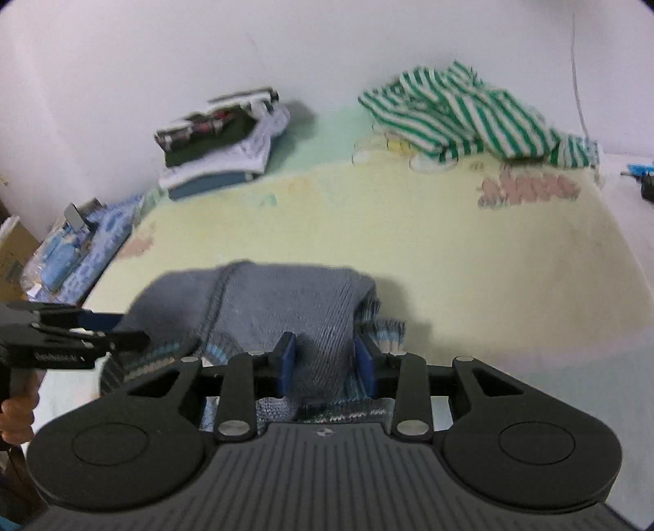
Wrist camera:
When the point at [333, 251] and the point at [304, 100] are compared by distance to the camera, the closer is the point at [333, 251].
The point at [69, 333] sits 16.0 cm from the camera.
The depth gap between the point at [544, 251] and the farther point at [164, 215] is 31.7 cm.
From the viewpoint of this photo, the point at [213, 503] is 3.5 cm away.
Measured point to point, the point at [213, 503] and the point at [304, 100] are 68.4 cm apart.
From the viewpoint of this photo, the point at [272, 161] is 52.3 cm away.
The 3D distance between the point at [164, 215] and the point at [69, 333] comes to 42.2 cm.
The 3D distance between the point at [272, 161] and the point at [333, 251] comes to 29.8 cm.
